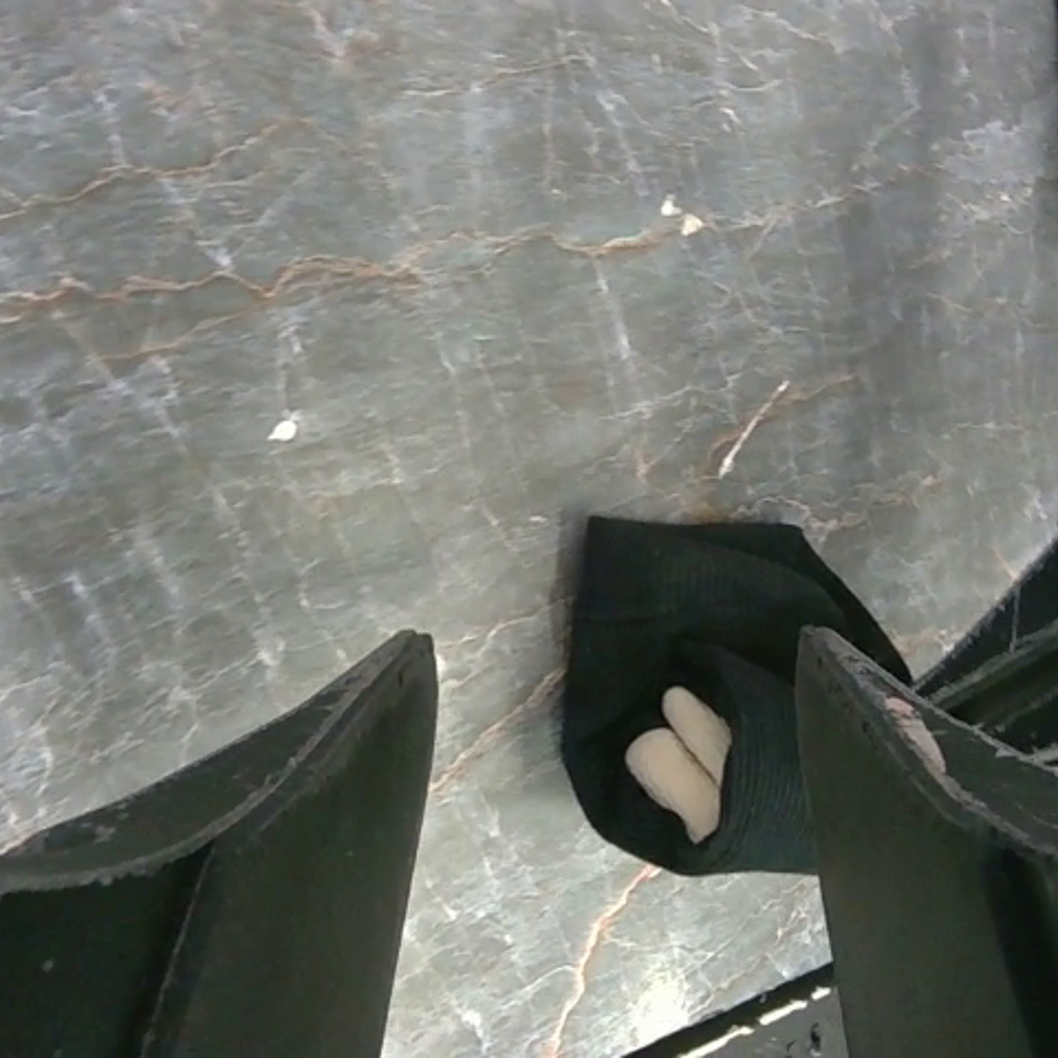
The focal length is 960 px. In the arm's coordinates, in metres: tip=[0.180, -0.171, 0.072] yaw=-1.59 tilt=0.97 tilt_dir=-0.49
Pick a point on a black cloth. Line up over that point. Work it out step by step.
Black cloth: pixel (697, 600)
Where the gripper would land: (444, 605)
Gap right in the picture ≈ 0.055 m
Gap up in the picture ≈ -0.001 m
Picture right, in the arm's axes = (cos(yaw), sin(yaw)) = (cos(-1.59), sin(-1.59)) = (-0.019, -1.000)
Picture up, in the arm's axes = (-sin(yaw), cos(yaw)) = (1.000, -0.019)
Move = gap right × picture right + gap up × picture up = 0.055 × (-0.019, -1.000) + (-0.001) × (1.000, -0.019) = (-0.002, -0.055) m
New position = tip + move = (0.180, -0.171) + (-0.002, -0.055) = (0.178, -0.226) m
Length of the move = √((-0.002)² + (-0.055)²) = 0.055 m
Lined up already (within 0.02 m)? 0.055 ≥ 0.02, so no
